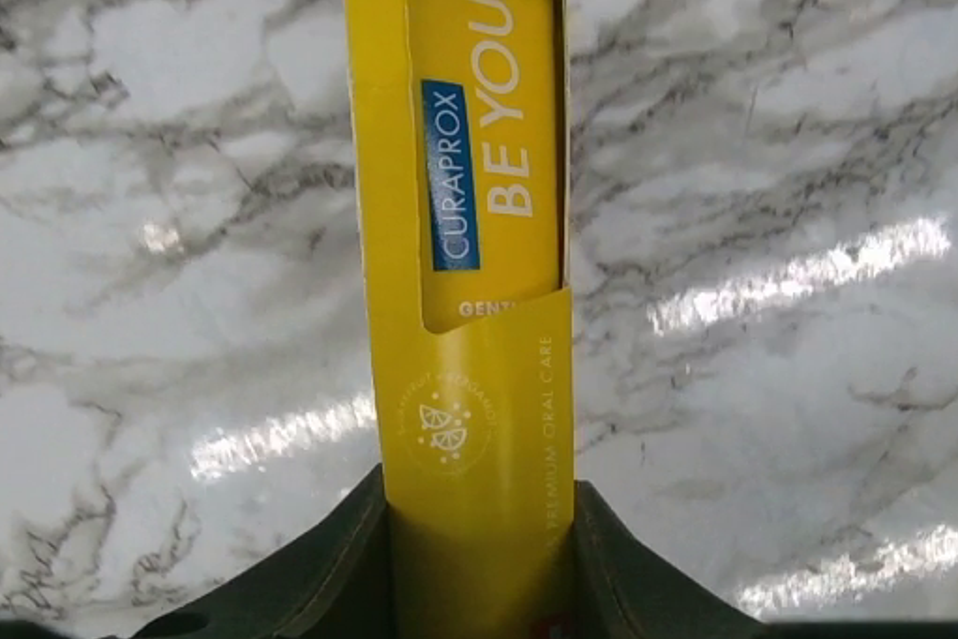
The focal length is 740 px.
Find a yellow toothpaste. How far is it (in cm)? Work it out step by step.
Location: (452, 30)
Endpoints: (370, 322), (571, 316)
Size in pixels = sqrt((571 - 370)^2 + (322 - 316)^2) = 201 px
True size ≈ 3.2 cm
Distance from the camera = focal length * true size / size in pixels = 740 * 3.2 / 201 = 11.8 cm
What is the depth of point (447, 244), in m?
0.12
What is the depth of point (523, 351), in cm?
11.4
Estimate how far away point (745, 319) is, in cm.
21.8
